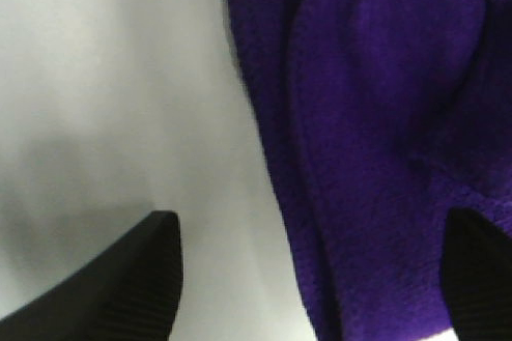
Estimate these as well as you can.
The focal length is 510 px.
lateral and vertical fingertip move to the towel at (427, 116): 32 mm to the right, then 23 mm up
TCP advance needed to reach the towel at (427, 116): 26 mm
